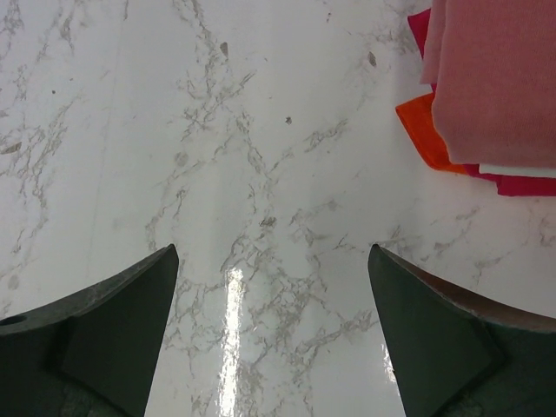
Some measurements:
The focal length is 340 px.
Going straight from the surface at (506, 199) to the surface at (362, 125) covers 4.3in.
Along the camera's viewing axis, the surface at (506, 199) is 8.8in out.
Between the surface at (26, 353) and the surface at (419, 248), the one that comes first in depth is the surface at (26, 353).
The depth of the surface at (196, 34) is 12.2in.
